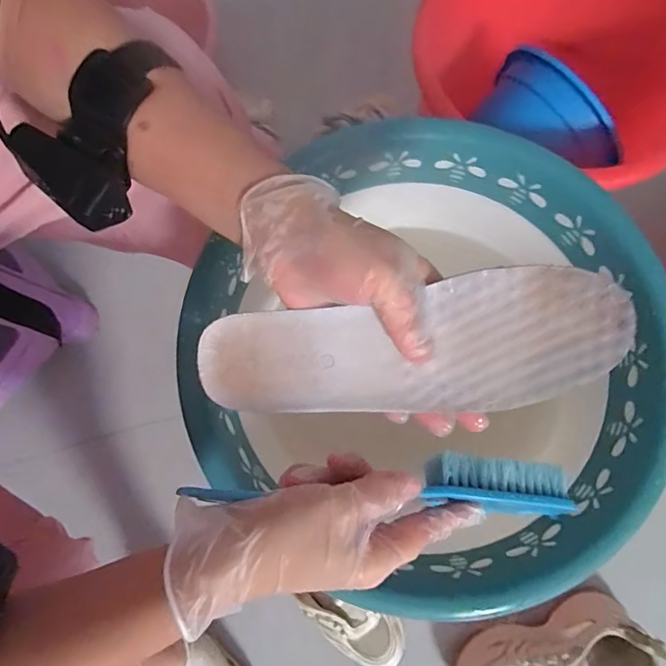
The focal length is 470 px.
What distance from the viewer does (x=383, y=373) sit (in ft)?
0.89

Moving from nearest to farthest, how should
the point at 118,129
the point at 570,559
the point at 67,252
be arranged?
the point at 118,129
the point at 570,559
the point at 67,252

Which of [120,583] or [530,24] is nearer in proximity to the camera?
[120,583]

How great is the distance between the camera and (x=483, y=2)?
0.63m

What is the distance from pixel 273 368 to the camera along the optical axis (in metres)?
0.28

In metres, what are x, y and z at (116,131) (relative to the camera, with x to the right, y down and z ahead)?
(-0.119, -0.111, 0.259)

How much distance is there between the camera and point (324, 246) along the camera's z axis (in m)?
0.23

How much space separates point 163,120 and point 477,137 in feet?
0.84

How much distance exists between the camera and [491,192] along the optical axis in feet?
1.40

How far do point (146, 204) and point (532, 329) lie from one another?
317mm

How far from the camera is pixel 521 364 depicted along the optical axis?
10.05 inches

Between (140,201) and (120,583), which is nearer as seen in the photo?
(120,583)

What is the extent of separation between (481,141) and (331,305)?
0.23 m

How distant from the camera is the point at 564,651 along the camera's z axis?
554 millimetres

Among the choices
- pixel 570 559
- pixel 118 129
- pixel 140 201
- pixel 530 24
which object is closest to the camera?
pixel 118 129

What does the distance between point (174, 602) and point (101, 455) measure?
22.71 inches

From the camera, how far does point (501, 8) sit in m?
0.62

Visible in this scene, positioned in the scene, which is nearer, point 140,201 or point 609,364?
point 609,364

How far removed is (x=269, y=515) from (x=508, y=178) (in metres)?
0.34

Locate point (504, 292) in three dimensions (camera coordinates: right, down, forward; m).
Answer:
(0.089, -0.021, 0.247)

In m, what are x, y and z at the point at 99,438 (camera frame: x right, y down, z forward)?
(-0.361, 0.163, 0.720)

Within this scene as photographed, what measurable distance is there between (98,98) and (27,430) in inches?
25.17

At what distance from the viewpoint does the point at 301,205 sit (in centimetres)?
24.3
